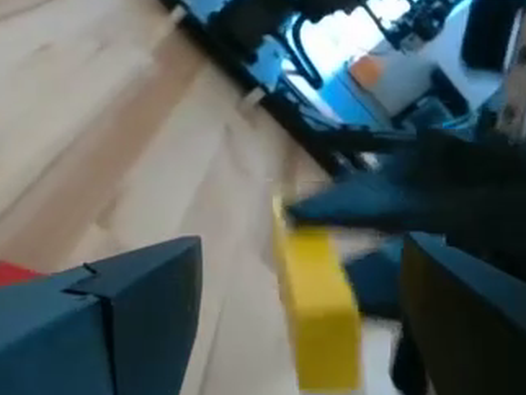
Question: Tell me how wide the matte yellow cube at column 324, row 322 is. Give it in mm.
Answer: 20 mm

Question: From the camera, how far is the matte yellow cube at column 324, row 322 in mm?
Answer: 147 mm

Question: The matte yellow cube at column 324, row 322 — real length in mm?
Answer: 50 mm

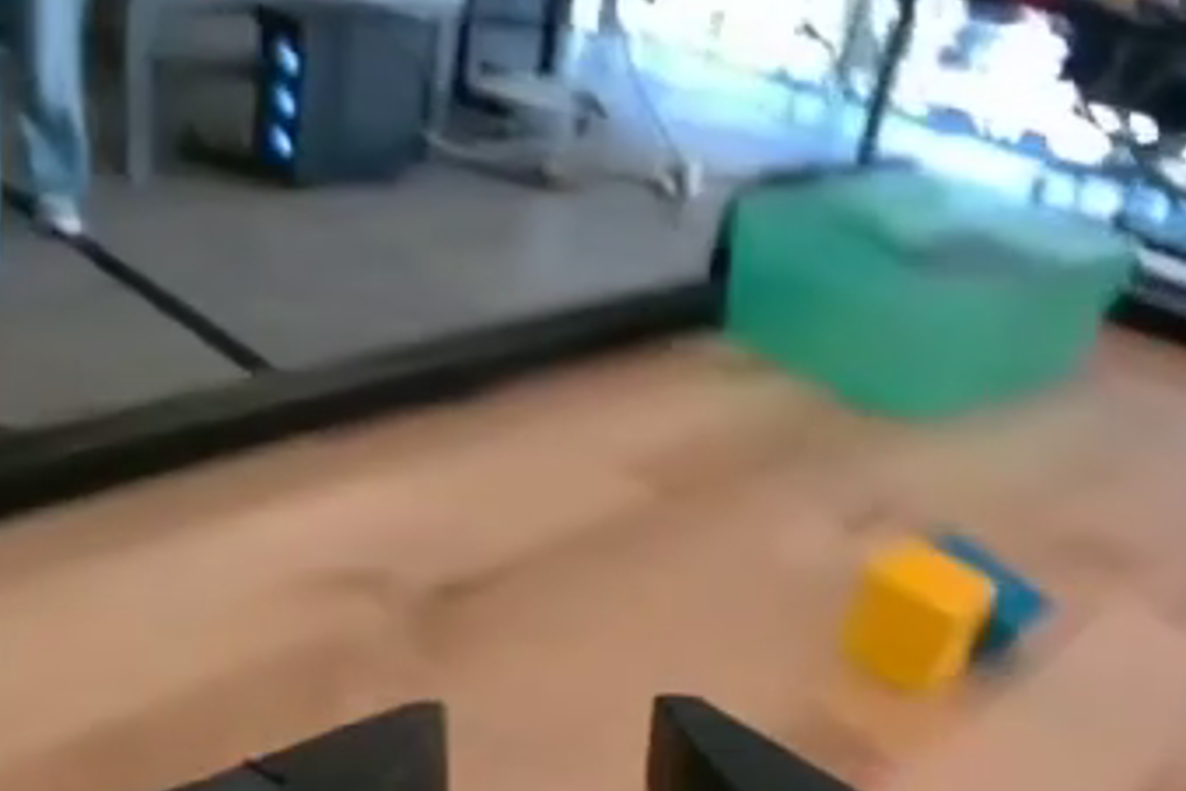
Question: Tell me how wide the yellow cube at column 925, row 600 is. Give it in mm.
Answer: 32 mm

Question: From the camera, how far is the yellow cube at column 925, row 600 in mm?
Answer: 321 mm

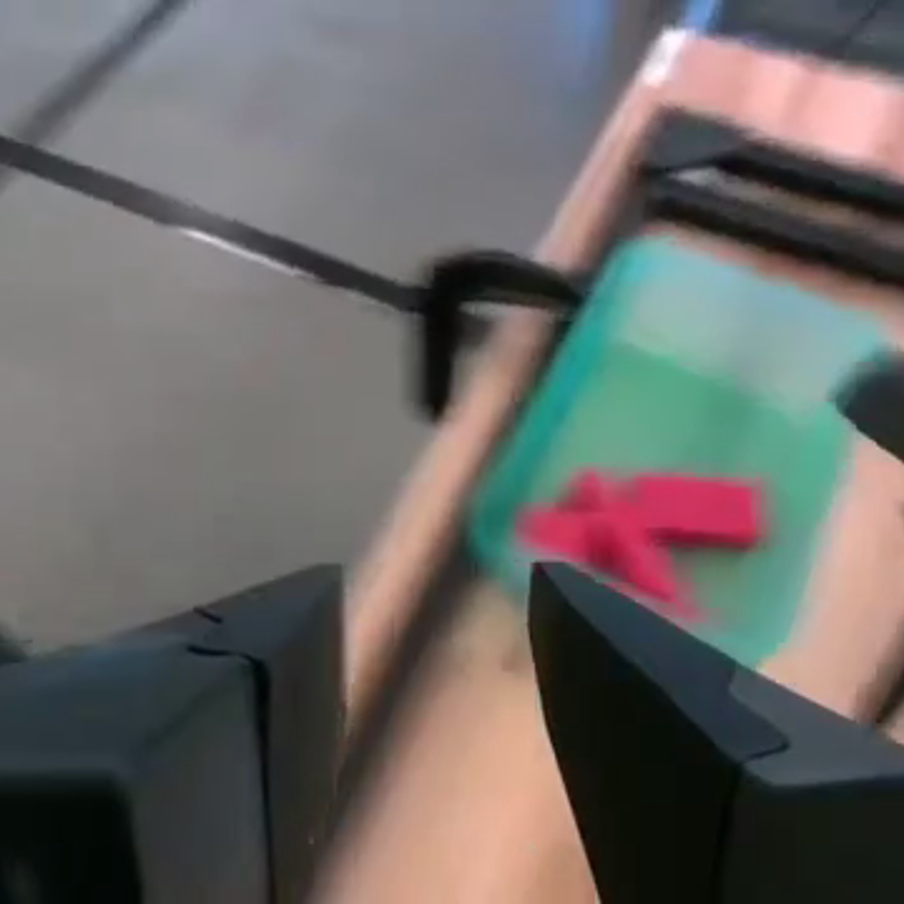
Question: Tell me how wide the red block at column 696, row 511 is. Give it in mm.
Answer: 31 mm

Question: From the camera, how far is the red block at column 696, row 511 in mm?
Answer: 359 mm

